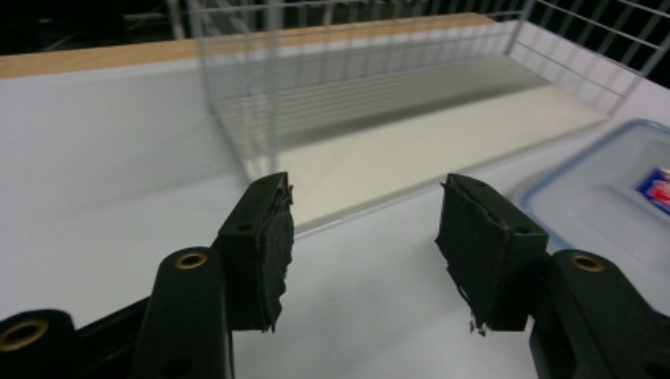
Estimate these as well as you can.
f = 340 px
Input: How do the surface at (x=90, y=346) and the surface at (x=250, y=348) compare, which is closer to the camera?
Output: The surface at (x=90, y=346)
Input: how far away is the surface at (x=500, y=255) from the surface at (x=372, y=349)
Output: Approximately 133 mm
Input: What is the distance between the camera and the surface at (x=500, y=255)?
Output: Approximately 76 mm
Input: How far away from the viewer does the surface at (x=293, y=97) sit?
Output: Approximately 329 mm
Input: Pick the farther one: the surface at (x=637, y=253) or the surface at (x=372, y=349).
Output: The surface at (x=637, y=253)
Input: Range to the surface at (x=414, y=128)?
Output: Approximately 314 mm
